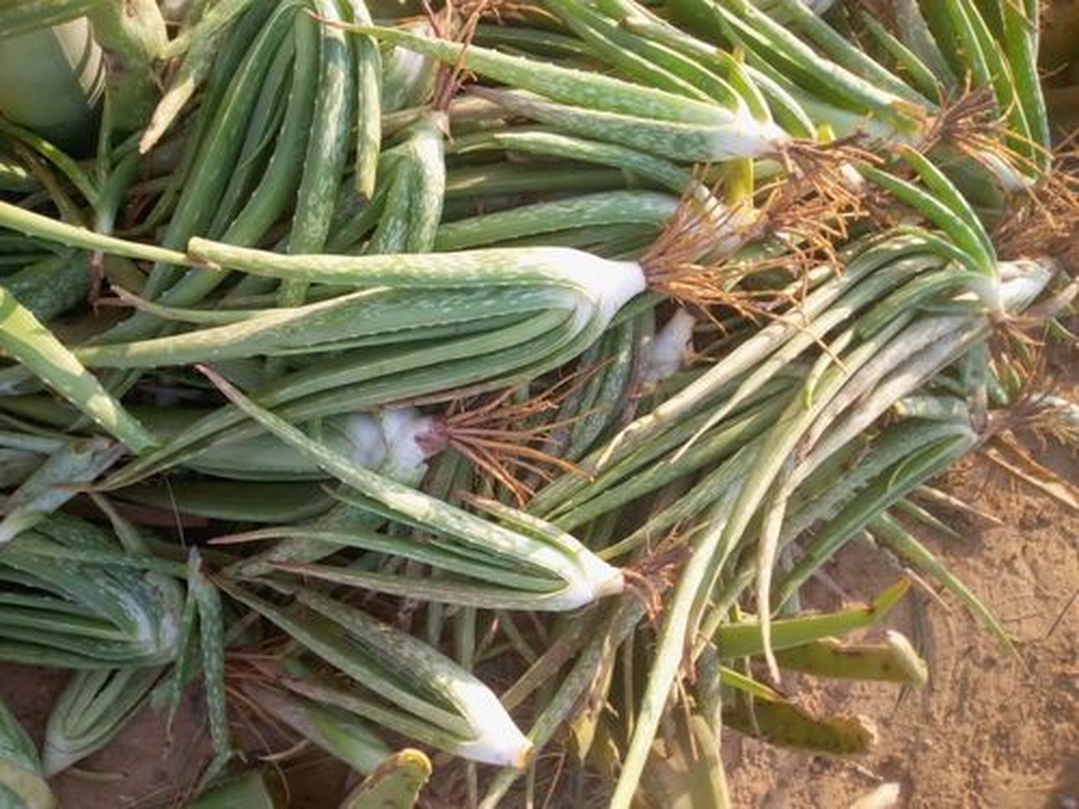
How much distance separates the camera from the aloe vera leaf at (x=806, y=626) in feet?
The aloe vera leaf at (x=806, y=626) sits about 4.6 feet away.
